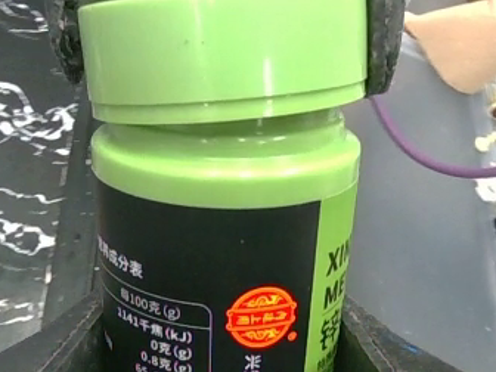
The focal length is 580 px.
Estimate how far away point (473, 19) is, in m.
0.76
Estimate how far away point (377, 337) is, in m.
0.11
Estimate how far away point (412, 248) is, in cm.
65.8
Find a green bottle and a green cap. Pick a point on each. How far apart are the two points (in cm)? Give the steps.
Green bottle: at (228, 157), depth ≈ 8.7 cm
Green cap: at (211, 55), depth ≈ 8.1 cm
Difference in the image plane ≈ 1.4 cm
Depth difference = 8.7 - 8.1 = 0.6 cm
Distance = √(difference in the image plane² + depth difference²) = √(1.4² + 0.6²) = 1.5 cm
